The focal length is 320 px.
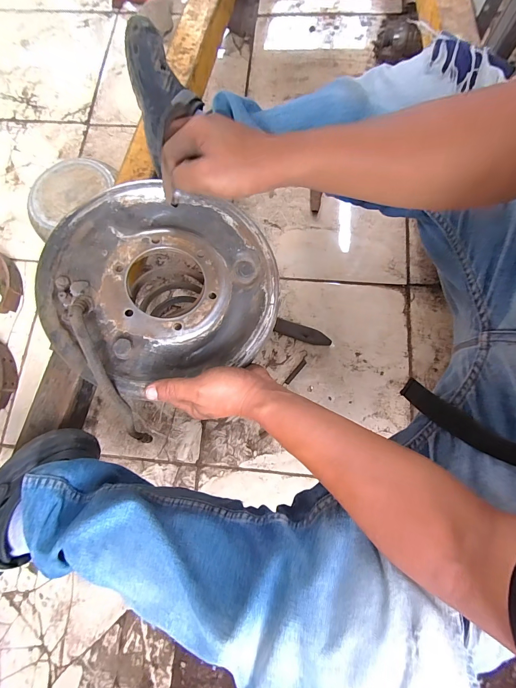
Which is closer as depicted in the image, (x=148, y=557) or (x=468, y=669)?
(x=468, y=669)

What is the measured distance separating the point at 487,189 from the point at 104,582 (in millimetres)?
545

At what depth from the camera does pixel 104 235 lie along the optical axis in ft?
1.273

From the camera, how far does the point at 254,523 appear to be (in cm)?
33.5

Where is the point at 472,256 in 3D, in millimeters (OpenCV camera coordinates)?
(240, -98, 361)

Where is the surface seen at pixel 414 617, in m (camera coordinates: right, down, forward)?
(0.117, 0.204, 0.241)

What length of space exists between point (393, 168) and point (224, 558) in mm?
396

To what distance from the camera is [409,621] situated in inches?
9.46

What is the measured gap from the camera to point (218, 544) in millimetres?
329

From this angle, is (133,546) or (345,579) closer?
(345,579)

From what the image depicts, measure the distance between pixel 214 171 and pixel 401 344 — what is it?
535mm

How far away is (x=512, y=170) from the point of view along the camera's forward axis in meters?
0.259

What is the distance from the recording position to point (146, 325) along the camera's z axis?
1.210ft

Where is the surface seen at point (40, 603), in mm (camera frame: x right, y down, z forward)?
(-387, 461, 574)

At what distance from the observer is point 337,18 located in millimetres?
879

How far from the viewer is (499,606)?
0.197m

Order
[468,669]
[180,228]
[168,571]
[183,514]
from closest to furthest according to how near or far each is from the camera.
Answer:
[468,669]
[168,571]
[183,514]
[180,228]

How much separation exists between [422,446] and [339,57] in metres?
1.021

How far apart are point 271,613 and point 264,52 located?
3.939ft

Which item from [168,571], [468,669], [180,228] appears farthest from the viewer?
[180,228]

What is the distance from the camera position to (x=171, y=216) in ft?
1.394

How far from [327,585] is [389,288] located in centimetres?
58.8

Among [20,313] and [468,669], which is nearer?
[468,669]
